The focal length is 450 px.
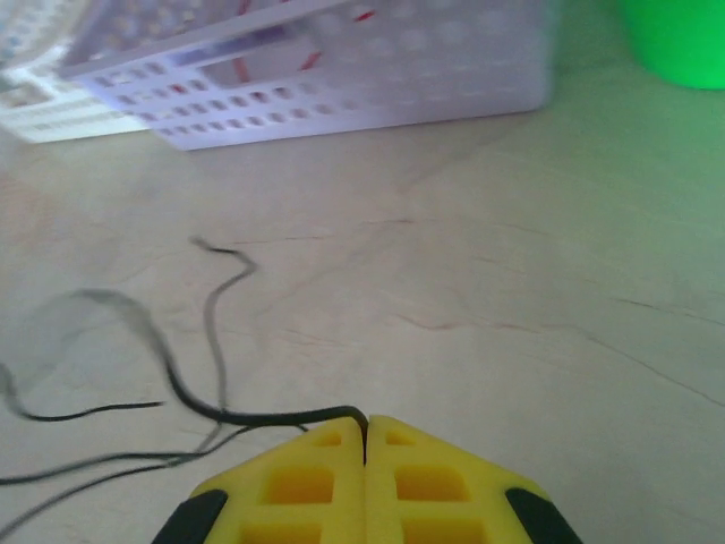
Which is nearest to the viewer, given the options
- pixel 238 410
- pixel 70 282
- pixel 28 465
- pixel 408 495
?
pixel 408 495

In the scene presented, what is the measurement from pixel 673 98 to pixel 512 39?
70 millimetres

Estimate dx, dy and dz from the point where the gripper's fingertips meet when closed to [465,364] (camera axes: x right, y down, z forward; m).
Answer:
(0.038, -0.001, 0.072)

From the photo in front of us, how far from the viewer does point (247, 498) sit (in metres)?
0.063

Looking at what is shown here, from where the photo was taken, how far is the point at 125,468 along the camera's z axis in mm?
213

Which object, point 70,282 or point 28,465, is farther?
point 70,282

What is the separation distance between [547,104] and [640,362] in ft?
0.382

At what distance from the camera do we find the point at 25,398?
26.9cm

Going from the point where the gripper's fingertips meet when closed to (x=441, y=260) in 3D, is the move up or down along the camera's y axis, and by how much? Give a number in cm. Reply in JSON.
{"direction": "up", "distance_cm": 4.1}

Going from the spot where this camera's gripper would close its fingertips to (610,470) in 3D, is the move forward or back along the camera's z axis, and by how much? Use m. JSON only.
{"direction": "forward", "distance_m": 0.040}

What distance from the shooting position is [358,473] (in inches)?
2.70

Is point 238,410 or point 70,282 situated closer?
point 238,410

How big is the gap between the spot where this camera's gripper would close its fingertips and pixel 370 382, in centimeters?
8.5

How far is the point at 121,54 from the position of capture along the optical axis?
211 millimetres

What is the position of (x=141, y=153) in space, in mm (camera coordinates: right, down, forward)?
(-162, -90, 331)

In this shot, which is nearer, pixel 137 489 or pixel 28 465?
pixel 137 489

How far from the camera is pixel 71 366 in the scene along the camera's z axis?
0.263m

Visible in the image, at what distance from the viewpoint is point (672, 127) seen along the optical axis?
16.7cm

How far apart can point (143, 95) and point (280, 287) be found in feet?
0.434

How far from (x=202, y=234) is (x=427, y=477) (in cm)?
22.2

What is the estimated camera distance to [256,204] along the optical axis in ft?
0.823

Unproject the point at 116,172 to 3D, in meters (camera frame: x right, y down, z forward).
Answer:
(-0.183, -0.076, 0.335)

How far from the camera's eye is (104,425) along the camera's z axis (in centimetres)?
23.2

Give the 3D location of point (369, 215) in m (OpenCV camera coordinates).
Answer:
(0.006, -0.027, 0.212)

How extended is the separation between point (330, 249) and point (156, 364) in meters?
0.111

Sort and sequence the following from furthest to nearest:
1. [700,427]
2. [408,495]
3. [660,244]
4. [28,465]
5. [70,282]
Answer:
[70,282], [28,465], [660,244], [700,427], [408,495]

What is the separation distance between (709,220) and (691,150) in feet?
0.098
